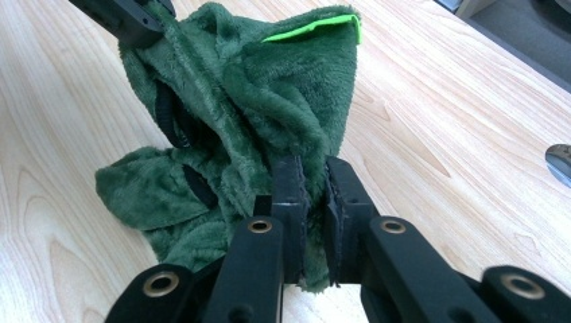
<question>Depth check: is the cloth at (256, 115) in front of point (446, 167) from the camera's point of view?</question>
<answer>Yes.</answer>
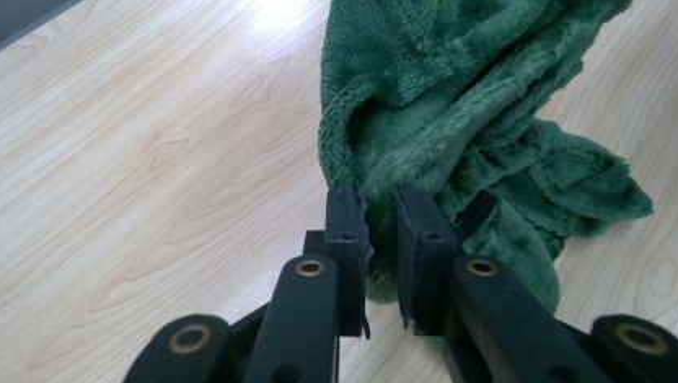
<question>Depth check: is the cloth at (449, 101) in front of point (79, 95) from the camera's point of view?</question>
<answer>Yes.</answer>
